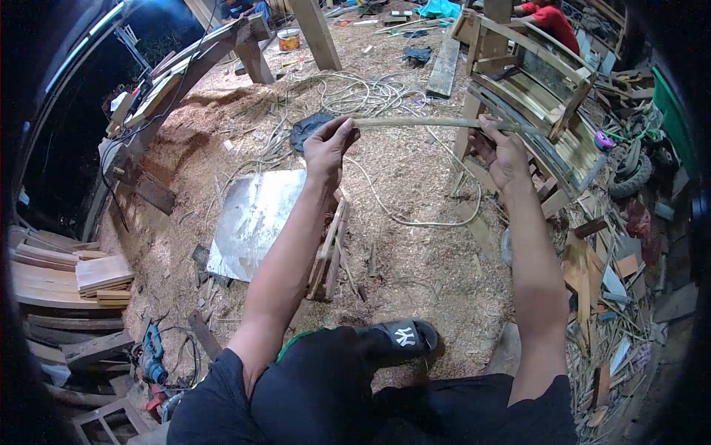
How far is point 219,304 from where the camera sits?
0.724 metres

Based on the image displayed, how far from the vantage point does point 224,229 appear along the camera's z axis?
58.1 cm

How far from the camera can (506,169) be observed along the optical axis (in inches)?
11.62

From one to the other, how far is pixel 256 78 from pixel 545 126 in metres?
1.471

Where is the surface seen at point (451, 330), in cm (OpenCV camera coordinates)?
(27.5, 30.2, 59.2)

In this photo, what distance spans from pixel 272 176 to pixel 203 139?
832 millimetres

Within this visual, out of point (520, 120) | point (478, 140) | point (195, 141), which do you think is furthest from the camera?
point (195, 141)

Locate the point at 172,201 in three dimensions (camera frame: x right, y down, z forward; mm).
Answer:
(-975, -143, 884)

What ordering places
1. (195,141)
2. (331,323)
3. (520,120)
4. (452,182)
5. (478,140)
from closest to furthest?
(478,140), (520,120), (331,323), (452,182), (195,141)

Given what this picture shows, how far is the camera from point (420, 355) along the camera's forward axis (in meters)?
0.550

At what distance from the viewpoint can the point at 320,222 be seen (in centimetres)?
38.2

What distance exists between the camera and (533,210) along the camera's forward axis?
0.269 meters

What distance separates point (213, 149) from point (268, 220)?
0.839 m

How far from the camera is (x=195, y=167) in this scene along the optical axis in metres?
0.956

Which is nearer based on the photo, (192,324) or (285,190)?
(285,190)

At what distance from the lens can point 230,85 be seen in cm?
141.5

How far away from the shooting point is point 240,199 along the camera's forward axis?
0.601 m

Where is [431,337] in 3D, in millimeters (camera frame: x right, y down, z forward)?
(207, 307, 571)

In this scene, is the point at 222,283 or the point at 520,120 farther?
the point at 222,283

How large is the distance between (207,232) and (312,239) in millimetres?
758

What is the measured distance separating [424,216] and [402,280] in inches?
8.57

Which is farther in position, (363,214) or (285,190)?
(363,214)

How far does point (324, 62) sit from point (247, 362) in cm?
126.4
